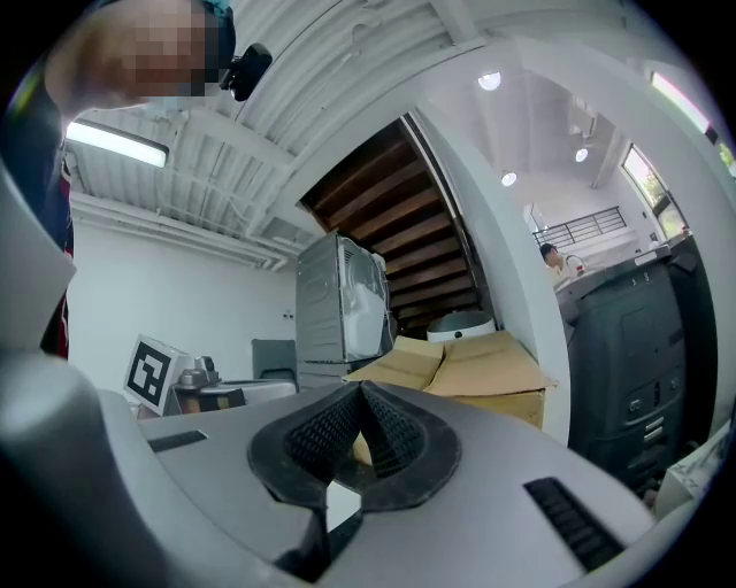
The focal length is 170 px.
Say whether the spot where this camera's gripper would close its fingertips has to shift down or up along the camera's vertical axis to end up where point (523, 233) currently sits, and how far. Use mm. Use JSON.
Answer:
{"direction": "up", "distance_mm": 244}

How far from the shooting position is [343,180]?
146.0cm

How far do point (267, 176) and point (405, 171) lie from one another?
4.367 ft

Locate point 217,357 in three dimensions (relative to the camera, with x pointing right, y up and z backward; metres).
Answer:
(-1.787, -0.781, -1.631)

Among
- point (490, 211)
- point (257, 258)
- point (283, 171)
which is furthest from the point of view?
point (257, 258)

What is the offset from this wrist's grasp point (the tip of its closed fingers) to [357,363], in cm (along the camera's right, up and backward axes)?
(-4.7, -33.1, -79.4)

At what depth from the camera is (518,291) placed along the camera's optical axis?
47.9 centimetres

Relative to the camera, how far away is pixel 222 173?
122.7 centimetres

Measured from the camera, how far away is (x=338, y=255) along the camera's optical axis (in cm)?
105.2

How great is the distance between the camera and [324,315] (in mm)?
1014

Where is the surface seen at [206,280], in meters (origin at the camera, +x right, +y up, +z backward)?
(-2.070, 0.154, -1.765)

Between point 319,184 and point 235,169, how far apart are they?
87.7 cm

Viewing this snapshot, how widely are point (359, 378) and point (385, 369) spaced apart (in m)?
0.161

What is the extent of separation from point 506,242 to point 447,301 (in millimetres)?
1838

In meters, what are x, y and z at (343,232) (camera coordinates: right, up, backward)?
(-0.162, 0.410, -1.137)

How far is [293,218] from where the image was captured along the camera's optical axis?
5.698 ft

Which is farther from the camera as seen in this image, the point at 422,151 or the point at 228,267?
the point at 228,267

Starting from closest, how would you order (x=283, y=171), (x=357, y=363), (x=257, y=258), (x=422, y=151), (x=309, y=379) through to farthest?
(x=357, y=363) < (x=309, y=379) < (x=422, y=151) < (x=283, y=171) < (x=257, y=258)

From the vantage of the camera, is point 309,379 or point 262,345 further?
point 262,345

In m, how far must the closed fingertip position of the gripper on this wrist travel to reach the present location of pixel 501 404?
0.310

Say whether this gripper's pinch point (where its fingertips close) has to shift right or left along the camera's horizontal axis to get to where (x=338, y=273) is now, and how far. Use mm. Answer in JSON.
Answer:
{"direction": "left", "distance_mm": 162}

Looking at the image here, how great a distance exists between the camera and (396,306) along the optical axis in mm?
2442

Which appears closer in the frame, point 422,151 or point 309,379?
point 309,379

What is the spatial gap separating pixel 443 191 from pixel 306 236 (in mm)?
1754

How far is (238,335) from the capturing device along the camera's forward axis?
1.905 metres

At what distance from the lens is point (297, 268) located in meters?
1.298

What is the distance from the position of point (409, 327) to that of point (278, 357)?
74.49 inches
